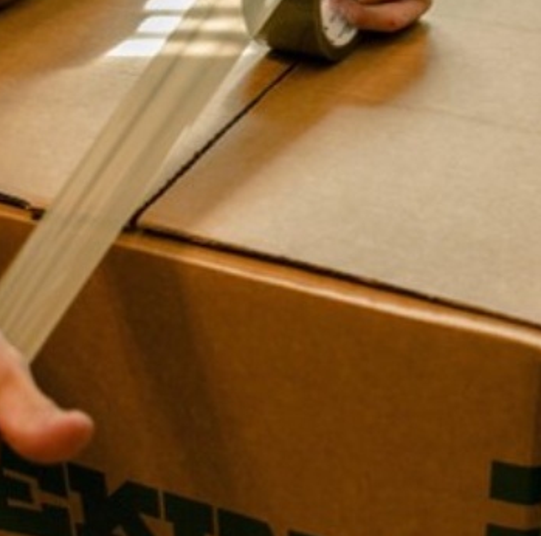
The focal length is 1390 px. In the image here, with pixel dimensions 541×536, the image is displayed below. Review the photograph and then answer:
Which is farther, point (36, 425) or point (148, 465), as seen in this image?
point (148, 465)

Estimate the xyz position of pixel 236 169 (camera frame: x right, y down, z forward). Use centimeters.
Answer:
(-2, -6, 78)

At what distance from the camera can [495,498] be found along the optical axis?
0.71 m

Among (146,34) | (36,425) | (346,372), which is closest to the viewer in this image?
(36,425)

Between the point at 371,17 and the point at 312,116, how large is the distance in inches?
4.6

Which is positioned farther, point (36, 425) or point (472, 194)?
point (472, 194)

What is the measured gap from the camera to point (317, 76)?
2.88 feet

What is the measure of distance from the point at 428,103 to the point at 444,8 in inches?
5.6

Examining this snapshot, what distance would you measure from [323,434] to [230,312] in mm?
83

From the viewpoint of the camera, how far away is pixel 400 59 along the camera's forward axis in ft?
2.92

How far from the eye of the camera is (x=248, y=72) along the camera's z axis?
2.87 feet

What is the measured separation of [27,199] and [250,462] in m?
0.19

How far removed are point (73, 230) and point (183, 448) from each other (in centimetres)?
14

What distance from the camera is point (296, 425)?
742mm

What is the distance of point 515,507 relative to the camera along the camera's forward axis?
71 cm

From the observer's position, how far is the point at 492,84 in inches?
33.7

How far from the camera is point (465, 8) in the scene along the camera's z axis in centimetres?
95

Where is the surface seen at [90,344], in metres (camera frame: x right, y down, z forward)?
(-0.10, 0.04, 0.78)

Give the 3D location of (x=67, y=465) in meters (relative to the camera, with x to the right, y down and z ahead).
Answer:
(-0.12, 0.12, 0.83)

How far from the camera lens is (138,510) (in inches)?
32.6

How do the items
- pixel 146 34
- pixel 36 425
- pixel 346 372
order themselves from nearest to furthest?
1. pixel 36 425
2. pixel 346 372
3. pixel 146 34

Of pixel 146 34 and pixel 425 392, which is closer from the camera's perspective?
pixel 425 392

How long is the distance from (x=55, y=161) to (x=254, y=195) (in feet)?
0.39
